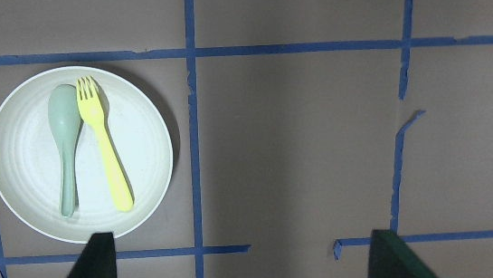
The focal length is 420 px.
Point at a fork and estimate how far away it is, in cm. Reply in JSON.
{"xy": [90, 106], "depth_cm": 45.8}
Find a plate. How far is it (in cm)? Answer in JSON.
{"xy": [23, 154], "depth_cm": 48.5}
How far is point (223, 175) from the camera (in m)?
0.497
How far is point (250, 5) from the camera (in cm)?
45.6
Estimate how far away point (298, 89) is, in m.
0.477
